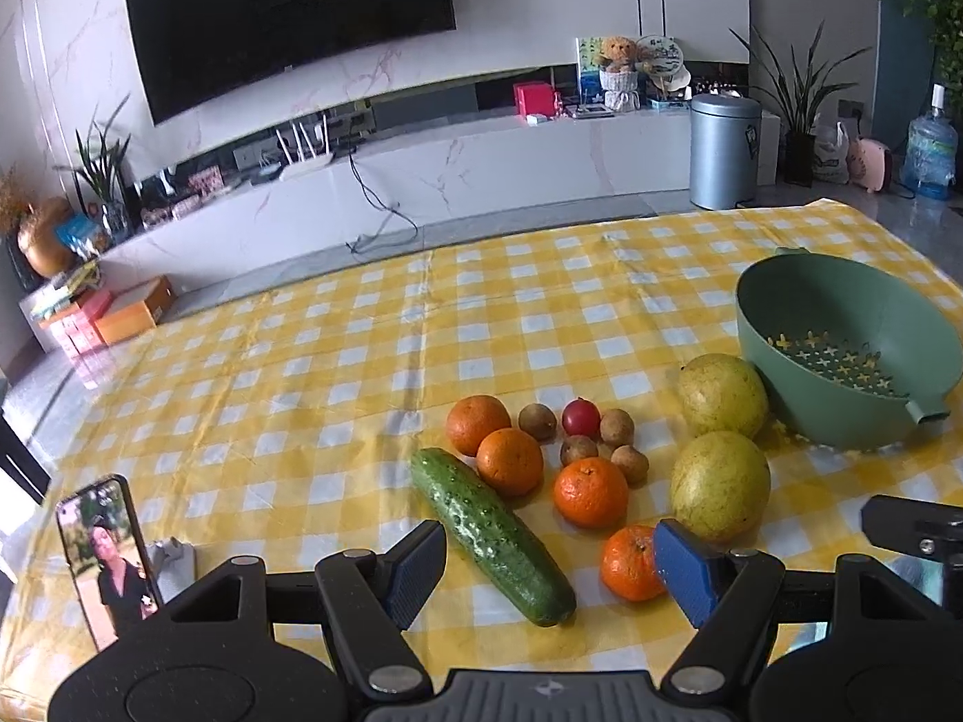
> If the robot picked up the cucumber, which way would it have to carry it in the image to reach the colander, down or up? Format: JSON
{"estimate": "up"}
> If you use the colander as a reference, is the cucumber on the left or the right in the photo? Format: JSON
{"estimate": "left"}
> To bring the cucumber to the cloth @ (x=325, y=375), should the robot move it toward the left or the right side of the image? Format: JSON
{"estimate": "left"}
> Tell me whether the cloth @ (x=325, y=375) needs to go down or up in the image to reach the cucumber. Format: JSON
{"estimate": "down"}
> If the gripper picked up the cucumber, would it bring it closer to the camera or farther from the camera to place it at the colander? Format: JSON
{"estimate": "farther"}
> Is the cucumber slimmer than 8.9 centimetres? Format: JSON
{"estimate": true}
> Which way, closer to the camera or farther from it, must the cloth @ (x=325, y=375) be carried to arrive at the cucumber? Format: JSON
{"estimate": "closer"}
